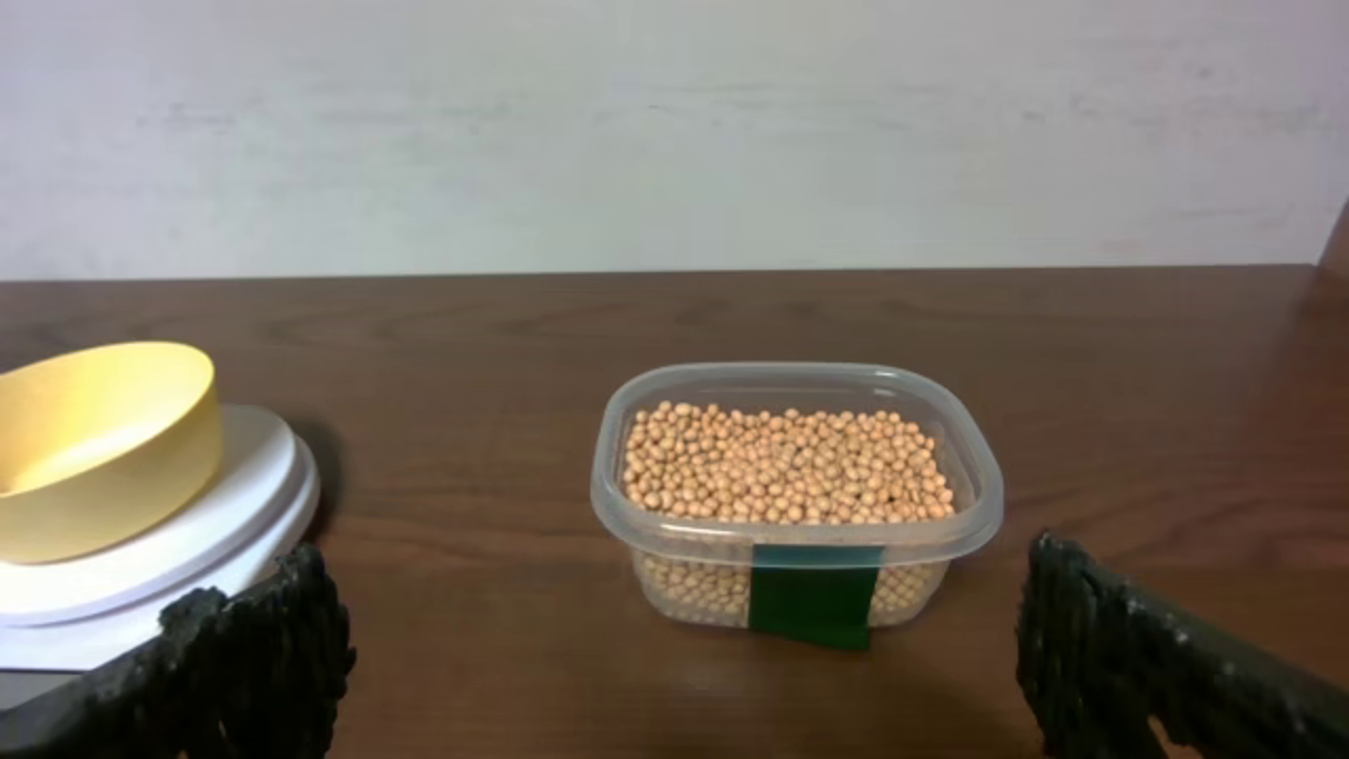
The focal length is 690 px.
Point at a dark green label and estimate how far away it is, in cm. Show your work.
Position in the image: (814, 595)
Opposite edges: (751, 597), (871, 597)
Size in pixels = 871 - 751 = 120 px
Actual size ≈ 4.6 cm
Distance from the camera = focal length × actual size / size in pixels = 690 × 4.6 / 120 = 26.4 cm
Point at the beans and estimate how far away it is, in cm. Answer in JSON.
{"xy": [785, 464], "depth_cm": 29.6}
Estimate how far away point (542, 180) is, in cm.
58.1
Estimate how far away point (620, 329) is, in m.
0.52
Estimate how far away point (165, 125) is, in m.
0.56
